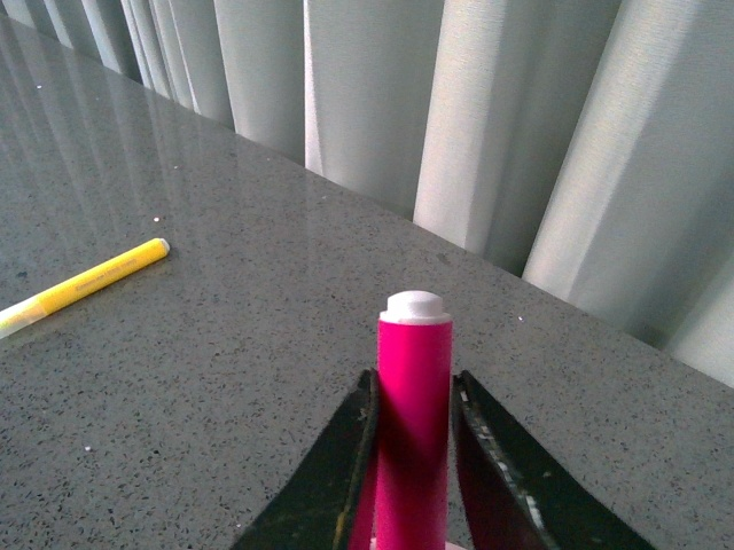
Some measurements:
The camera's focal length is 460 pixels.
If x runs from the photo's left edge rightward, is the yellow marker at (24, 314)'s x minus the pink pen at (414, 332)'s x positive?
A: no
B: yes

A

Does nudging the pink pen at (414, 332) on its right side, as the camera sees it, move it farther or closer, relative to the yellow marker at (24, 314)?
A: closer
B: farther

A

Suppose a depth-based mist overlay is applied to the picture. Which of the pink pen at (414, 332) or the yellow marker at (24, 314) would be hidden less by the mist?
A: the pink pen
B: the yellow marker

A

